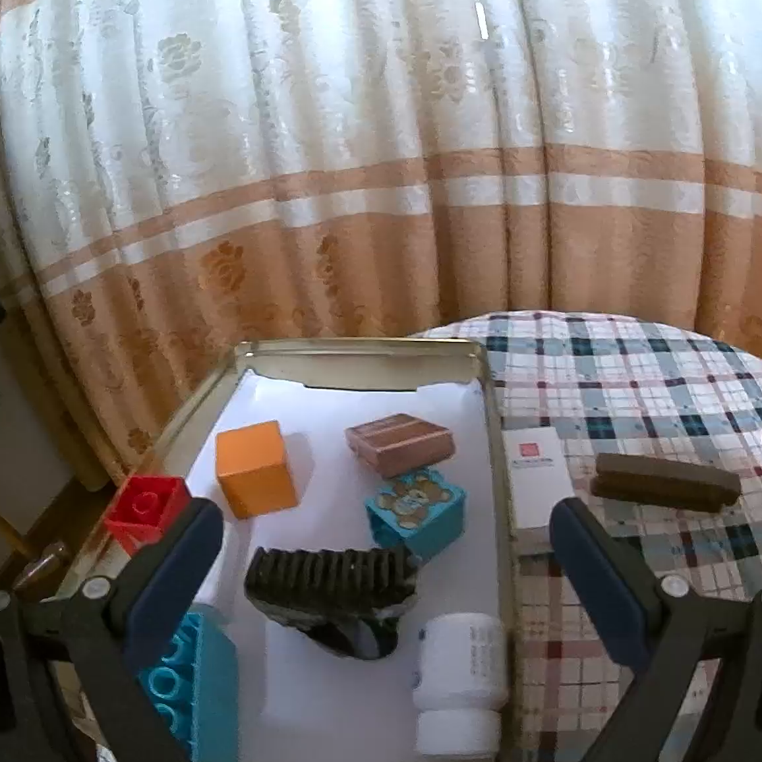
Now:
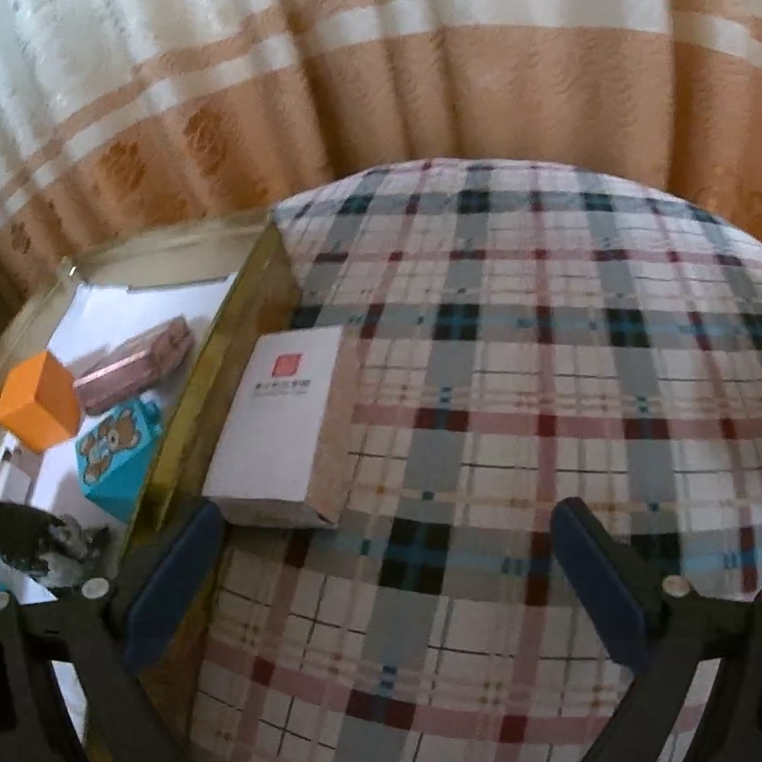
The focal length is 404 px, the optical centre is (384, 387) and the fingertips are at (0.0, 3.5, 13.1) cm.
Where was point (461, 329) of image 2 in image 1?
[604, 432]
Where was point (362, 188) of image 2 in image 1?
[494, 330]
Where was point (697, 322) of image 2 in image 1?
[731, 417]
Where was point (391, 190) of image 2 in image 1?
[518, 334]
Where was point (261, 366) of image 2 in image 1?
[511, 450]
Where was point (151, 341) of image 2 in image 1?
[433, 429]
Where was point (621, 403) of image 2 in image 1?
[702, 466]
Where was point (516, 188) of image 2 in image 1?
[605, 336]
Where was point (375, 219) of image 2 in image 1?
[516, 356]
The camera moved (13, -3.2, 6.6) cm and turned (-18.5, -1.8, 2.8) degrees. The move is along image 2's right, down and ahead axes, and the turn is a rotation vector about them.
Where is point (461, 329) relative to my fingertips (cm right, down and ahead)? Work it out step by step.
Same point in image 1: (604, 432)
Lens distortion: too large to triangulate
Estimated depth ≈ 18.3 cm
Right of the camera = (x − centre x) × depth ÷ focal length = (461 − 384) × 18.3 ÷ 404 = 3.5 cm
Down from the camera = (y − centre y) × depth ÷ focal length = (329 − 387) × 18.3 ÷ 404 = -2.6 cm
Offset = (right, down, depth) − fingertips = (3.5, -2.6, 18.3) − (0.0, 3.5, 13.1) = (3.5, -6.1, 5.2) cm
Between the fingers? no
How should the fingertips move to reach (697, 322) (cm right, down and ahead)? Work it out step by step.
Same point in image 1: (731, 417)
Lens distortion: too large to triangulate
Estimated depth ≈ 15.2 cm
Right of the camera ≈ 15.4 cm
Down from the camera ≈ -3.2 cm
Offset = (right, down, depth) − fingertips = (15.4, -3.2, 15.2) − (0.0, 3.5, 13.1) = (15.4, -6.7, 2.1) cm
Between the fingers? no
